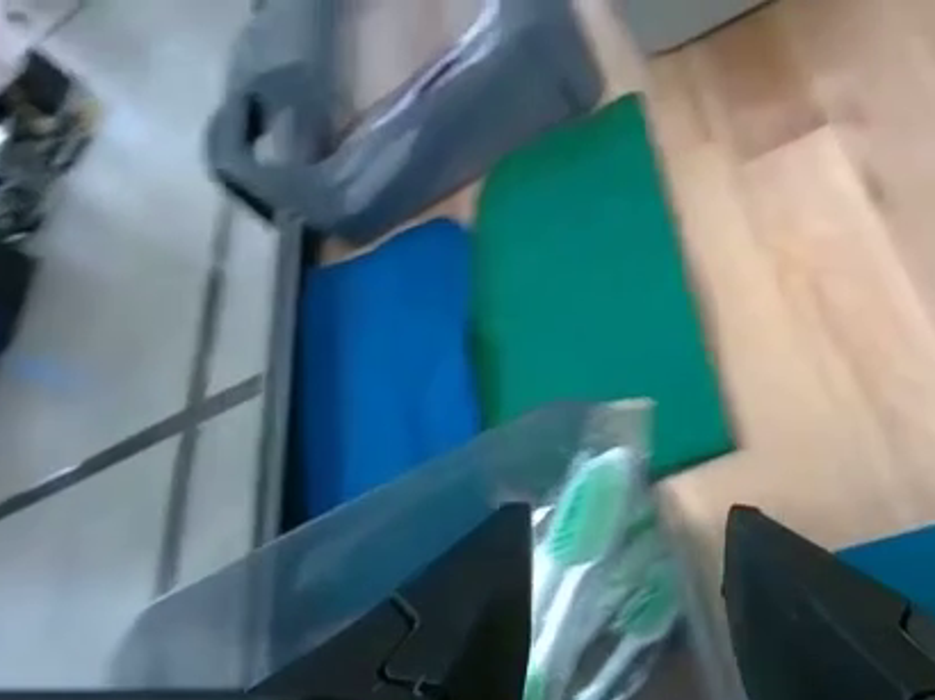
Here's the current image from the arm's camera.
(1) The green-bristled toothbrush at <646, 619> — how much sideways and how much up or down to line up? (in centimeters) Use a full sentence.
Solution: Aligning the claw with the green-bristled toothbrush at <646, 619> in the end effector's frame takes 1.0 cm to the right and 7.9 cm down.
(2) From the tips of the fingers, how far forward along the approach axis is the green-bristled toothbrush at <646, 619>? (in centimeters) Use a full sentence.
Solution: The approach-axis offset between the TCP and the green-bristled toothbrush at <646, 619> is 9.4 cm.
